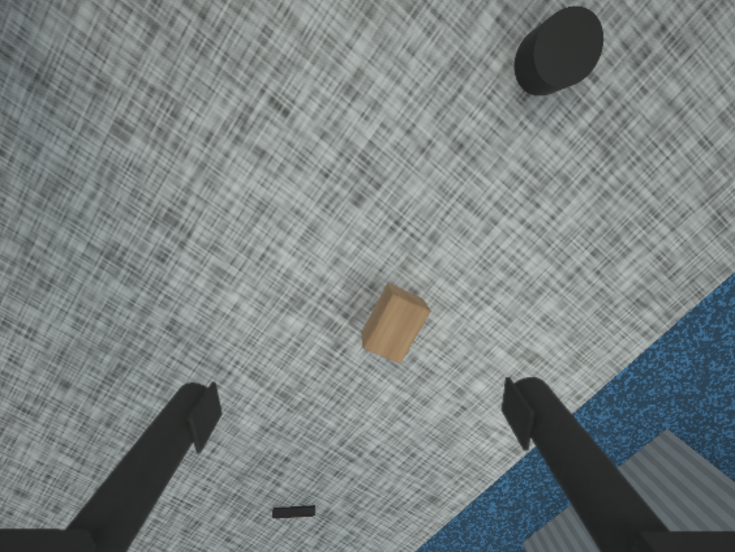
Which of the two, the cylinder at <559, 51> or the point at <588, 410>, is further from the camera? That would be the point at <588, 410>.
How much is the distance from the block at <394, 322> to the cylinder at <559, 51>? Around 173 millimeters, point to point.
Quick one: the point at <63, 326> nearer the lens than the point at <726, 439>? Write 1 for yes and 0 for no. 1
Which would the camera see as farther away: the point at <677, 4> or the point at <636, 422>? The point at <636, 422>.
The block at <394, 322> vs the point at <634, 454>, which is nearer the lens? The block at <394, 322> is closest.
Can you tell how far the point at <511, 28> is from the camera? About 204 millimeters.
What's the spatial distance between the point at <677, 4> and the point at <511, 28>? Roughly 93 millimeters.
